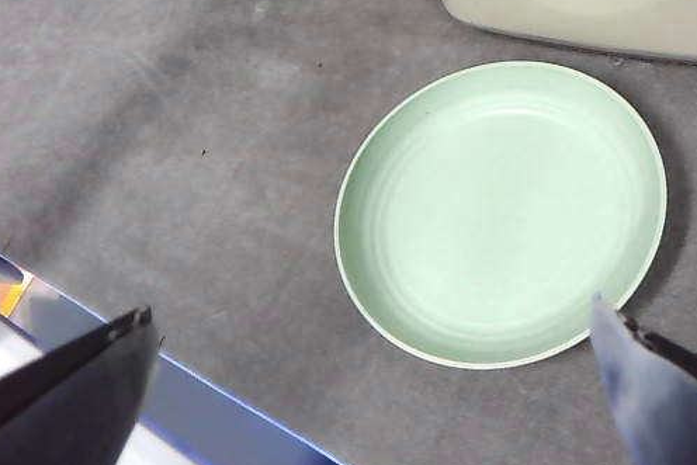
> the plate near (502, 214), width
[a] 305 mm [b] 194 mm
b
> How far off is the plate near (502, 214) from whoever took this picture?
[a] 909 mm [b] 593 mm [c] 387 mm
c
